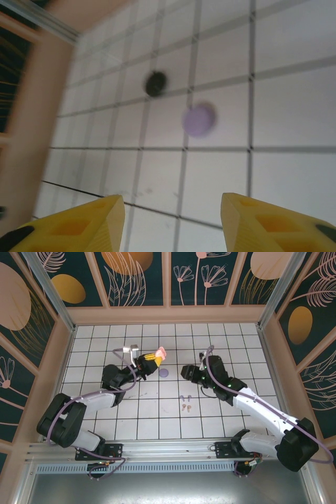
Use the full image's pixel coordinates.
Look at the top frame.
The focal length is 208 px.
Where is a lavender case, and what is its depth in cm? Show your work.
Position in the image: (198, 120)
Edge pixels: (182, 120), (214, 120)
Span in the image = 214 - 182 = 32 px
True span: about 4.8 cm
Distance from the camera = focal length * true span / span in the image = 208 * 4.8 / 32 = 31.2 cm
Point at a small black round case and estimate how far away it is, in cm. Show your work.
Position in the image: (156, 83)
Edge pixels: (151, 96), (159, 71)
Span in the image = sqrt((159 - 151)^2 + (96 - 71)^2) = 26 px
True span: about 4.9 cm
Distance from the camera = focal length * true span / span in the image = 208 * 4.9 / 26 = 39.2 cm
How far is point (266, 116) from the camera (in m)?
0.258
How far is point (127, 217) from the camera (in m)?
0.363
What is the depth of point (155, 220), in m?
0.325
